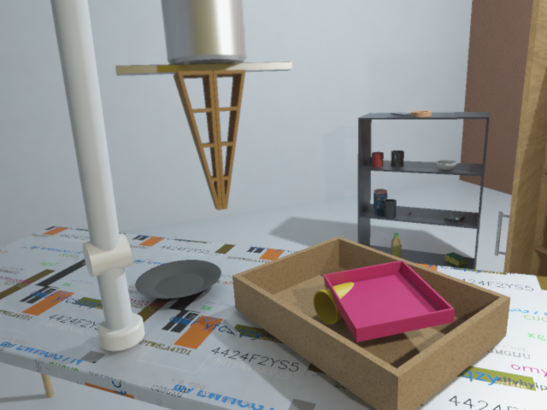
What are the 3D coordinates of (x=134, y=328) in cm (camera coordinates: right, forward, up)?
(-24.9, 77.1, -22.1)

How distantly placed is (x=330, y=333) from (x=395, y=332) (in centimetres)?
10.8

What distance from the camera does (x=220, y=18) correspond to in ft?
0.93

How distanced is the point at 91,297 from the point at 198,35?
32.72 inches

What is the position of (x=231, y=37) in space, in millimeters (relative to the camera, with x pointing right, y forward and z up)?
(-29, 291, 114)

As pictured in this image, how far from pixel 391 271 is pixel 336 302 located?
15.4cm

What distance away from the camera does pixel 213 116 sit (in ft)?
1.02

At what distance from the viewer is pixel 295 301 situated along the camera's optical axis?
2.928ft

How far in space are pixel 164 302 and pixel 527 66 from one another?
1.07 meters

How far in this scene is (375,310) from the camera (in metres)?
0.74

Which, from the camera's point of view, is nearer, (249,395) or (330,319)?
(249,395)

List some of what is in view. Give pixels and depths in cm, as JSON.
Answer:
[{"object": "plate", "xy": [178, 278], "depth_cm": 101.9}, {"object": "tray", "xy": [387, 301], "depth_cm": 76.1}]

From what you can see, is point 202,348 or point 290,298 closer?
point 202,348

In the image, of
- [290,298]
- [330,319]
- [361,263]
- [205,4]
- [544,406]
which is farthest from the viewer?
[361,263]

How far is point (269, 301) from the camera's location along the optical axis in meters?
0.77

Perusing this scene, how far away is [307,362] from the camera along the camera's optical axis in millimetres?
706

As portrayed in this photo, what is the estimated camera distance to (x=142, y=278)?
39.24 inches

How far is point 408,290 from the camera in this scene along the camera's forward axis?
78.5 cm
